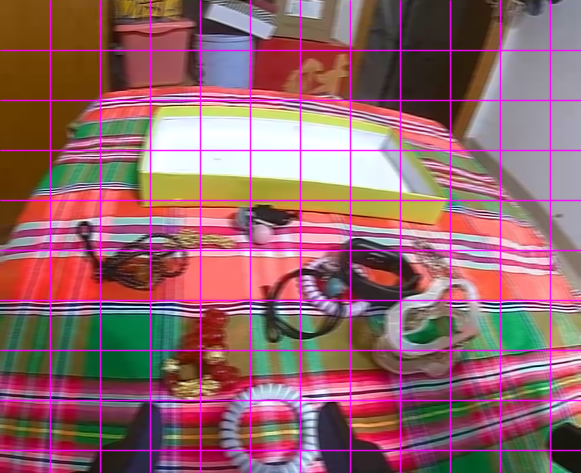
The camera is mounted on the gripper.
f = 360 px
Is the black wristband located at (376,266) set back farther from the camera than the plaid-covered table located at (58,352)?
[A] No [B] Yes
B
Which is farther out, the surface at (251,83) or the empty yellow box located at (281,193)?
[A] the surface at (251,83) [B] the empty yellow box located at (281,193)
A
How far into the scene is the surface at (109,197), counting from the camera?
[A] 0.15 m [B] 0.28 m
B
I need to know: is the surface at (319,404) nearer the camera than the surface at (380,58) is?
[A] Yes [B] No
A
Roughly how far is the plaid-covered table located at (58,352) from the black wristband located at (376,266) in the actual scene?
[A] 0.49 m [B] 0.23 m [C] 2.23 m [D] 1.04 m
B
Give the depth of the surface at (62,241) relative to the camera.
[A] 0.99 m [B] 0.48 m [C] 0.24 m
C
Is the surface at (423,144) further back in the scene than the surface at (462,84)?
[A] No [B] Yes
A
